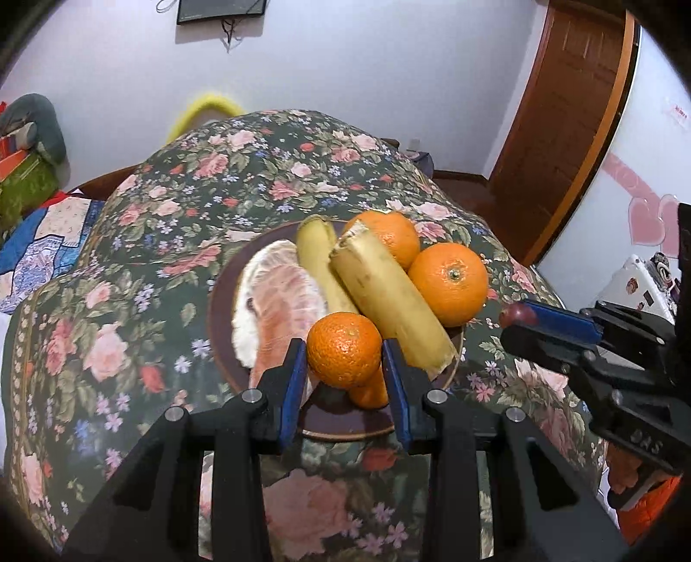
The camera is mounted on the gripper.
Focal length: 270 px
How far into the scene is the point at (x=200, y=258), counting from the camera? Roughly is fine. 23 centimetres.
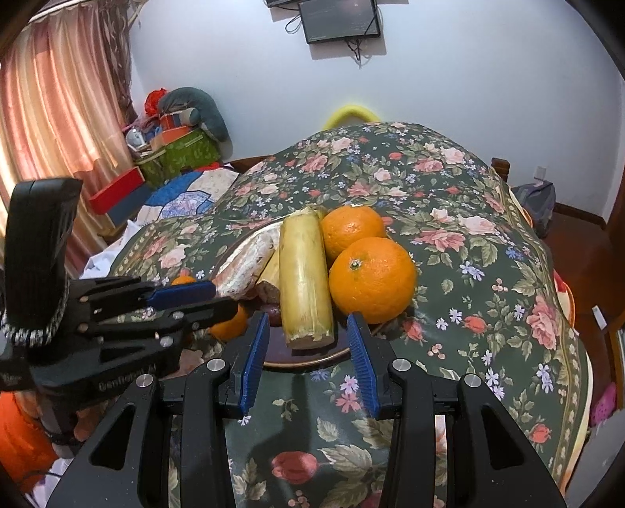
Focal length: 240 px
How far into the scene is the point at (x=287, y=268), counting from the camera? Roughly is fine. 18 centimetres.
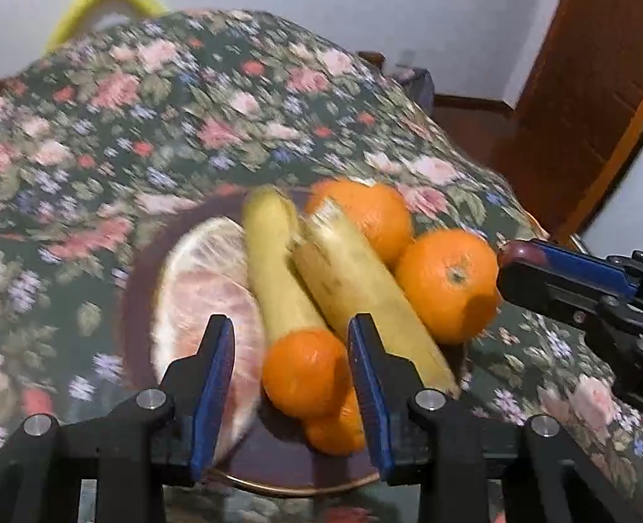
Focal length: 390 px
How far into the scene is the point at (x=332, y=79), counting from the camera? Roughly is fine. 51 centimetres.
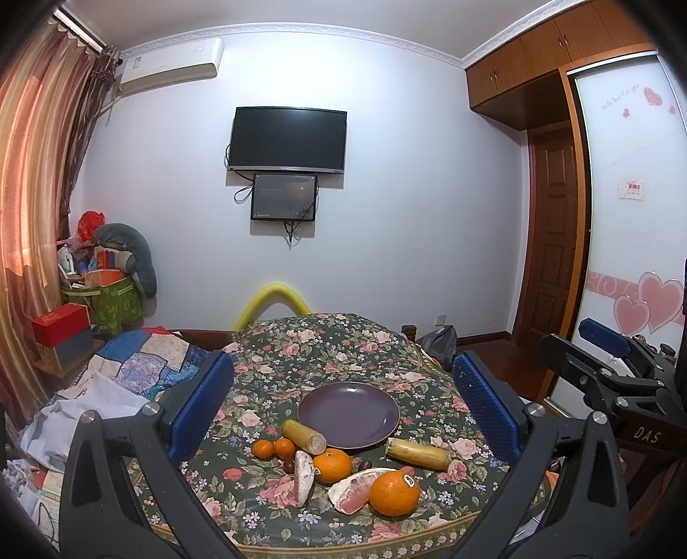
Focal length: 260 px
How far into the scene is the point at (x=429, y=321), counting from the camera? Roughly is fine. 201 centimetres.
